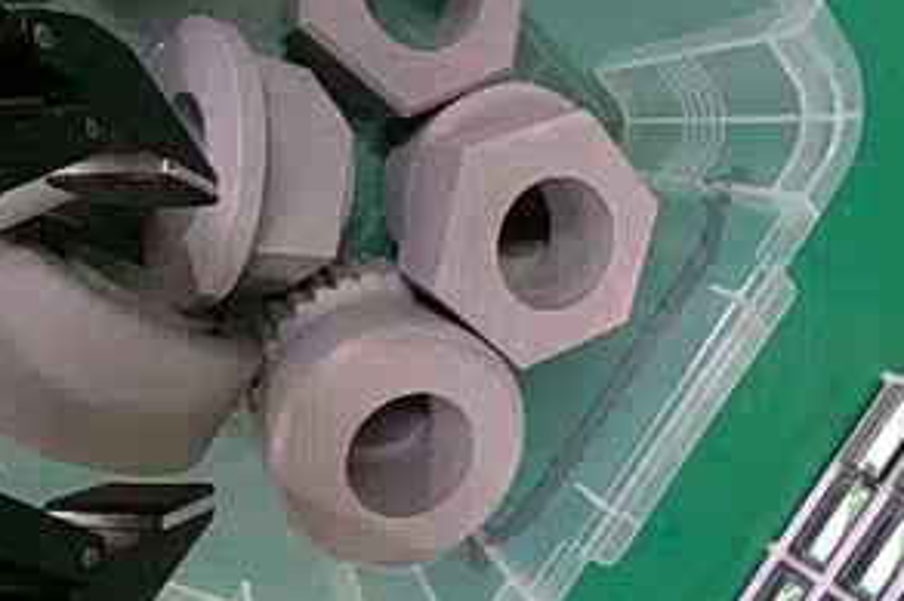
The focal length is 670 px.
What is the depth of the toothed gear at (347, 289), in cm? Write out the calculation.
Physical size: about 5.9 cm
Opposite edges: (259, 323), (395, 271)
Size in pixels = sqrt((395 - 259)^2 + (323 - 271)^2) = 146 px
Depth = focal length * physical size / size in pixels = 670 * 5.9 / 146 = 27.1 cm
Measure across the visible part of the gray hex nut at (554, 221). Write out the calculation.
Physical size: about 9.7 cm
Opposite edges: (411, 283), (644, 183)
Size in pixels = sqrt((644 - 411)^2 + (283 - 183)^2) = 254 px
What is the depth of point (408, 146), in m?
0.278
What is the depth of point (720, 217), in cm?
27.6
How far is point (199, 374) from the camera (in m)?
0.206
